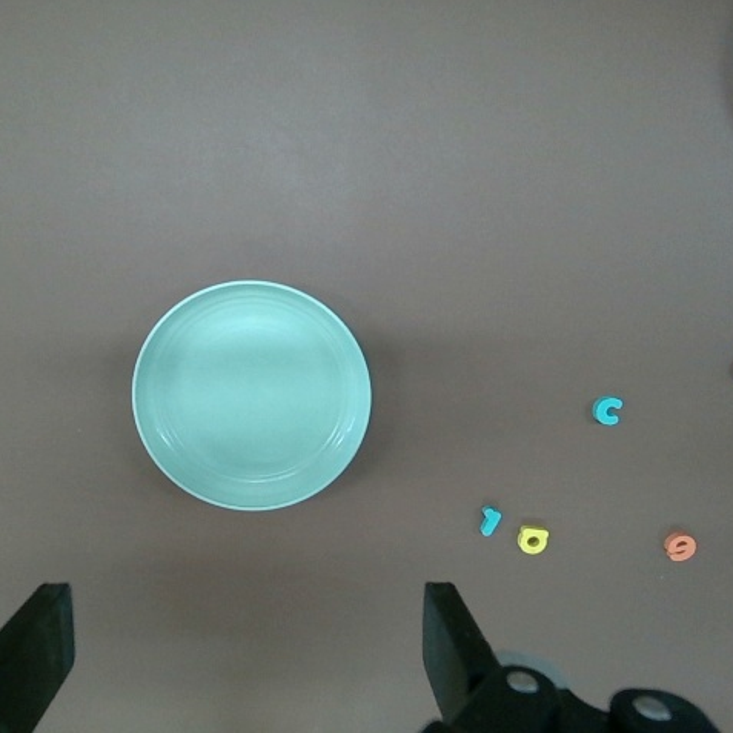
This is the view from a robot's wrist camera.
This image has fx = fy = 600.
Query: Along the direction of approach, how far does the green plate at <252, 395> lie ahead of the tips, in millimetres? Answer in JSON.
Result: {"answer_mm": 353}
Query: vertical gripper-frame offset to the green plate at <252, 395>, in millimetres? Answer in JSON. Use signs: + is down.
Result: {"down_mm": -10}
